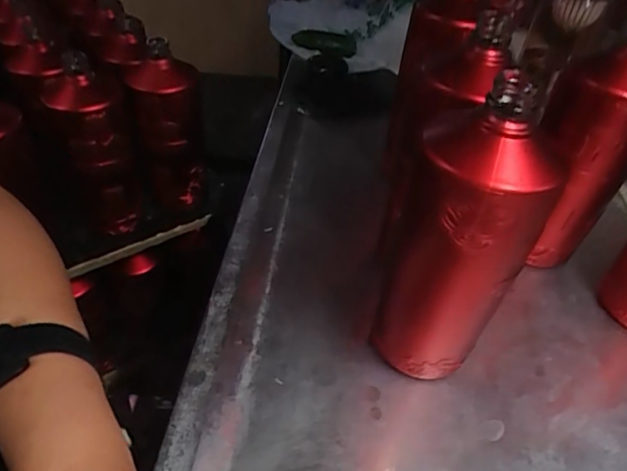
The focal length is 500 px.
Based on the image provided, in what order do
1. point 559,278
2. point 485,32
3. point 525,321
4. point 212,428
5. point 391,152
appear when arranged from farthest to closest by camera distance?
point 391,152 → point 559,278 → point 525,321 → point 485,32 → point 212,428

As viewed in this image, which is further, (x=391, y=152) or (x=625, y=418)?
(x=391, y=152)

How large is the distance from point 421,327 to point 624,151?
230mm

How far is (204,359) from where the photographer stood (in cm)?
35.9

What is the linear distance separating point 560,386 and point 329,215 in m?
0.26

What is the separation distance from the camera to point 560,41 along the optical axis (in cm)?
61.5

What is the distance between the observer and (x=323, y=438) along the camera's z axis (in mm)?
333

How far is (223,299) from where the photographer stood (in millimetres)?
403

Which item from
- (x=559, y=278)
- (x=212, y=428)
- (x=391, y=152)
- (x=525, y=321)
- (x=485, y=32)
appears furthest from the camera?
(x=391, y=152)

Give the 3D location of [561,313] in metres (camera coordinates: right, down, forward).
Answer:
(0.223, 0.070, 0.451)

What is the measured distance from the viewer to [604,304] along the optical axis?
0.45 metres

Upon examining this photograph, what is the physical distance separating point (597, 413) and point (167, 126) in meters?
0.51

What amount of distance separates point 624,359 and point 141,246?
1.736 feet

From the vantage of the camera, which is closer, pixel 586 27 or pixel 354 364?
pixel 354 364

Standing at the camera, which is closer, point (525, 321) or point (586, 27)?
point (525, 321)

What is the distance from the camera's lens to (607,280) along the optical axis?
45.3cm

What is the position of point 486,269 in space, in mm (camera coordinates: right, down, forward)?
(100, 19, 291)

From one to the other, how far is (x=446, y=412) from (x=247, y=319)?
0.529ft

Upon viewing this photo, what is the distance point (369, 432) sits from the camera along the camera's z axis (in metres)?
0.34

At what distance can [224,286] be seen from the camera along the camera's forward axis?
0.41 metres

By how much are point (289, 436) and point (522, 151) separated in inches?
8.96

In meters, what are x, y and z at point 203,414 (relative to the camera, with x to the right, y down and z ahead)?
(-0.072, 0.117, 0.328)

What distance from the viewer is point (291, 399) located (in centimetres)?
35.3
